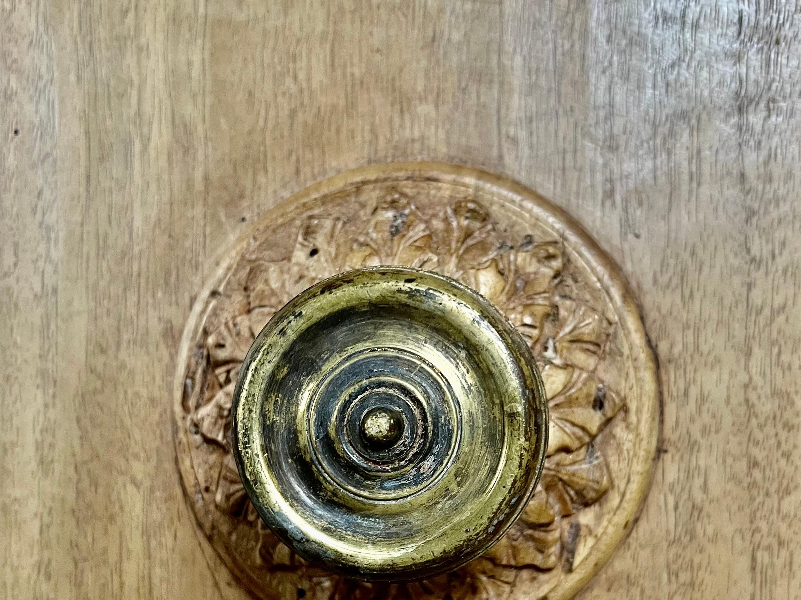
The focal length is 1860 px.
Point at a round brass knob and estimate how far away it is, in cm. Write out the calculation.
Location: (389, 423)
Edges: (232, 415), (546, 433)
Apparent size = √((546 - 232)² + (433 - 415)²) = 315 px
Actual size ≈ 7.3 cm
Depth = focal length × actual size / apparent size = 1860 × 7.3 / 315 = 43.1 cm
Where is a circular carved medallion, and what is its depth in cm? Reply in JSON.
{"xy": [557, 339], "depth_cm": 46.4}
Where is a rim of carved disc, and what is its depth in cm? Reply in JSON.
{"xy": [638, 364], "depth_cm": 46.6}
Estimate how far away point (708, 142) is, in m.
0.466
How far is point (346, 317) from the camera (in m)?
0.435
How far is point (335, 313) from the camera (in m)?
0.433
